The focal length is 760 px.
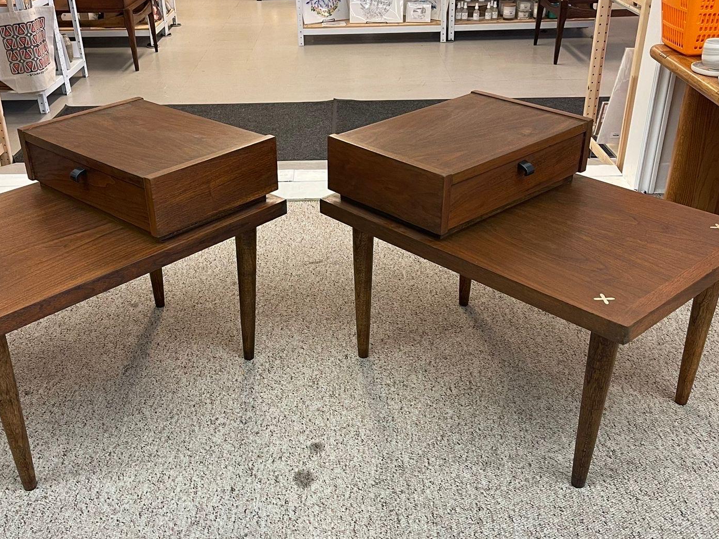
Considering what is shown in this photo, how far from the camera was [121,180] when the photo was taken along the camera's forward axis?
1.70 m

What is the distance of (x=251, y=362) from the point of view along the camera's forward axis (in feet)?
7.13

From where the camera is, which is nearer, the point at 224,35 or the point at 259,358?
the point at 259,358

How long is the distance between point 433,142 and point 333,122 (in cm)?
252

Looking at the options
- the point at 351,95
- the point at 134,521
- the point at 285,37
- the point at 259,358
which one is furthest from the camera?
the point at 285,37

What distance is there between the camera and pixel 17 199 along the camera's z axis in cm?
190

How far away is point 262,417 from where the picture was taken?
6.40 feet

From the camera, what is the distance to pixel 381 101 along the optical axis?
466 centimetres

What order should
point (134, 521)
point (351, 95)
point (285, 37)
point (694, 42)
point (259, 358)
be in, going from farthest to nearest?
point (285, 37), point (351, 95), point (694, 42), point (259, 358), point (134, 521)

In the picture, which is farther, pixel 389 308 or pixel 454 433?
pixel 389 308

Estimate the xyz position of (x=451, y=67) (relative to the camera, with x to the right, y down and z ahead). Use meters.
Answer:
(0.65, -1.44, 5.43)

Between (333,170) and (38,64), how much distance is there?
339cm

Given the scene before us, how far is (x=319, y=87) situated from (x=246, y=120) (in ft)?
2.70

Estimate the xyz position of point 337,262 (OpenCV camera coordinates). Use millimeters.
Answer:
(-80, -24, 2730)

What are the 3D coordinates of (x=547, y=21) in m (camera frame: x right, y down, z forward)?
(1.59, -2.10, 6.51)

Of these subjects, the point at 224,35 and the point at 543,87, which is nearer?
the point at 543,87

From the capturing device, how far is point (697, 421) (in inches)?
76.7

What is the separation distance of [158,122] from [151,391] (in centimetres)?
73

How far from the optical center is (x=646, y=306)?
146 cm

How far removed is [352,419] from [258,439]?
0.82ft

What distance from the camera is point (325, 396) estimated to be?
6.68 feet

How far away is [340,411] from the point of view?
1.98m

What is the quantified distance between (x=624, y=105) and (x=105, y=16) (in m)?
4.18
